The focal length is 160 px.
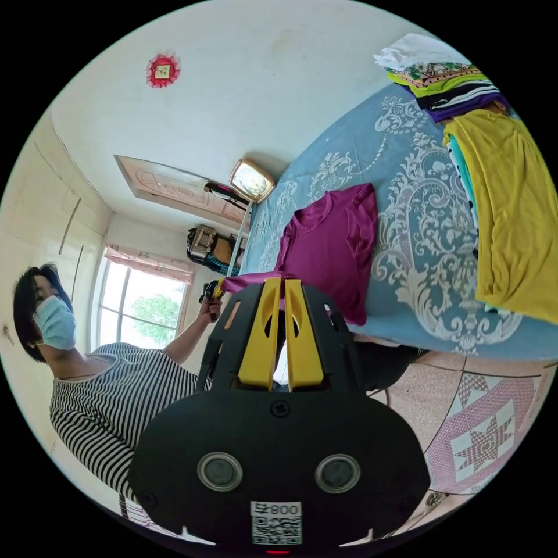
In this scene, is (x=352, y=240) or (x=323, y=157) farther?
(x=323, y=157)

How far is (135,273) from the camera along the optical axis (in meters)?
3.999

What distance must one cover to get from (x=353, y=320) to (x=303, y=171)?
126.9 cm

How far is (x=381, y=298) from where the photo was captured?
436 millimetres

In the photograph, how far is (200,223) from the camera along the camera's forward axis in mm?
3710

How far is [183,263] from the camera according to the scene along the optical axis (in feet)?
14.887

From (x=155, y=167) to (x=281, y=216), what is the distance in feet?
7.991

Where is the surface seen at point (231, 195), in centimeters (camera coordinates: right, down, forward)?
(-78.8, -141.0, 228.0)

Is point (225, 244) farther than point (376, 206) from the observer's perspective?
Yes

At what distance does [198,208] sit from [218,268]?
1.773 meters

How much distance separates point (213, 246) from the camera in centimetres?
398.9

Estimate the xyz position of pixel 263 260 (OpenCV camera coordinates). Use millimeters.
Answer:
(-171, -231, 1480)

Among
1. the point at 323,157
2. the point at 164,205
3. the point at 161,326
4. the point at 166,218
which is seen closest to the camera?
the point at 323,157

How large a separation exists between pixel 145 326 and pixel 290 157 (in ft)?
19.931

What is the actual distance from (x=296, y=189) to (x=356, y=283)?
106.5 cm

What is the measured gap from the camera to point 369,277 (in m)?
0.492

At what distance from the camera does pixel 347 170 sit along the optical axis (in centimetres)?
71.3

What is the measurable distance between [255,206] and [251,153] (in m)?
0.810

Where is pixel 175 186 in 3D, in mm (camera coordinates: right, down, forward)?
(-1978, -1844, 2337)

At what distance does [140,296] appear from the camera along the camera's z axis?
162.61 inches

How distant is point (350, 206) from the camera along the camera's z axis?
0.613 m

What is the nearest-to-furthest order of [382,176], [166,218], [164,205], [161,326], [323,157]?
[382,176]
[323,157]
[164,205]
[166,218]
[161,326]

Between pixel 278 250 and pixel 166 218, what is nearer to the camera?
pixel 278 250
